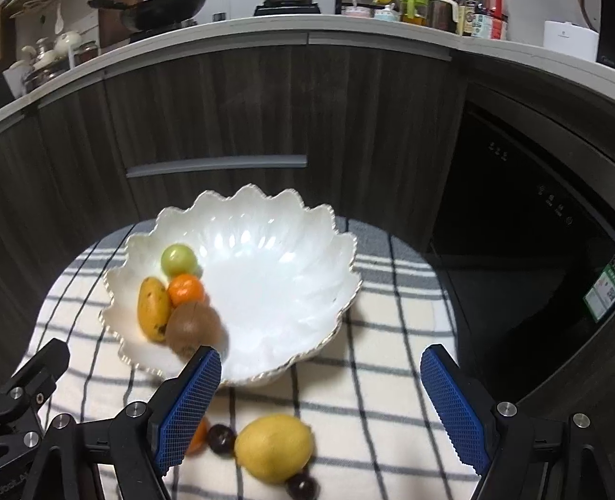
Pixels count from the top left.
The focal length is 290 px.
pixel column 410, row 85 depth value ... 630 mm
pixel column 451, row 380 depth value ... 75 mm
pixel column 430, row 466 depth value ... 188 mm
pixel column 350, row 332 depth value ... 307 mm
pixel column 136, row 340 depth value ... 256 mm
